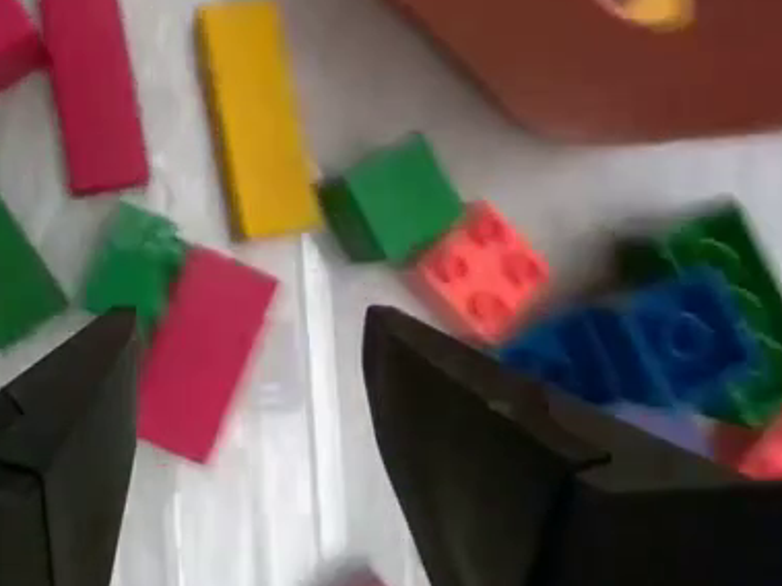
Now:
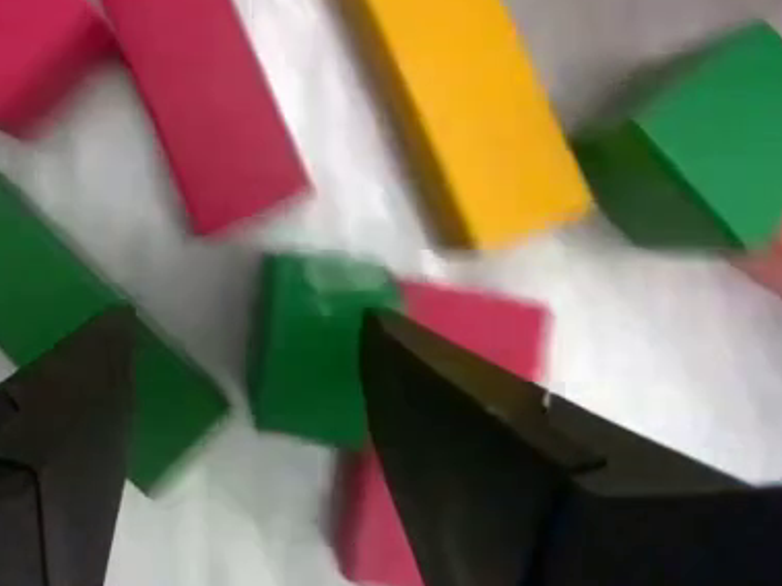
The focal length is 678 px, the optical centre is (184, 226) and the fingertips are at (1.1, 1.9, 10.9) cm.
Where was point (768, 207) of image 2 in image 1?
[406, 242]
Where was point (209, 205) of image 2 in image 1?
[83, 173]
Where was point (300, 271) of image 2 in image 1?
[133, 227]
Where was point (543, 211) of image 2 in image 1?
[285, 220]
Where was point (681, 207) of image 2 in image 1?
[363, 235]
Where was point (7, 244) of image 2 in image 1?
out of view
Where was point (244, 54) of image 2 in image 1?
[124, 83]
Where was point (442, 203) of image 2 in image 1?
[231, 205]
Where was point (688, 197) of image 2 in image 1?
[366, 230]
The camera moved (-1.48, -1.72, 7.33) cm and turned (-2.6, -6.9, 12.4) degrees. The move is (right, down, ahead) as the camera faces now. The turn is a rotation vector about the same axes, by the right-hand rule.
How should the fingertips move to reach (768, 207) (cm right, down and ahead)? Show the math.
Same point in image 1: (406, 242)
Lens distortion: small
Corrected for the turn = (406, 242) rotated by (2.6, 6.9, -12.4) degrees = (495, 152)
Disparity in x = 495 - 768 = -273 px
Pixels from centre = 495 - 184 = 311 px
Depth = (focal length · move right - pixels from centre · move ahead) / disparity = (678 · (-1.48) - 311 · 7.33) / (-273) = (-1003.44 - 2279.63) / (-273) = -3283.07 / (-273) = 12.0 cm
Right of the camera ≈ 10.5 cm
Down from the camera ≈ -0.3 cm
From the fingertips = (right, down, depth) - fingertips = (10.5, -0.3, 12.0) - (1.1, 1.9, 10.9) = (9.4, -2.2, 1.1) cm
Between the fingers? no
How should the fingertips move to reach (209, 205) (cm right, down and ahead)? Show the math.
Same point in image 1: (83, 173)
Lens distortion: small
Corrected for the turn = (83, 173) rotated by (2.6, 6.9, -12.4) degrees = (152, 157)
Disparity in x = 152 - 209 = -57 px
Pixels from centre = 152 - 184 = -32 px
Depth = (focal length · move right - pixels from centre · move ahead) / disparity = (678 · (-1.48) - (-32) · 7.33) / (-57) = (-1003.44 - (-234.56)) / (-57) = -768.88 / (-57) = 13.5 cm
Right of the camera = (x - centre x) · depth / focal length = (209 - 184) · 13.5 / 678 = 0.5 cm
Down from the camera = (y - centre y) · depth / focal length = (205 - 226) · 13.5 / 678 = -0.4 cm
From the fingertips = (right, down, depth) - fingertips = (0.5, -0.4, 13.5) - (1.1, 1.9, 10.9) = (-0.6, -2.3, 2.6) cm
Between the fingers? no
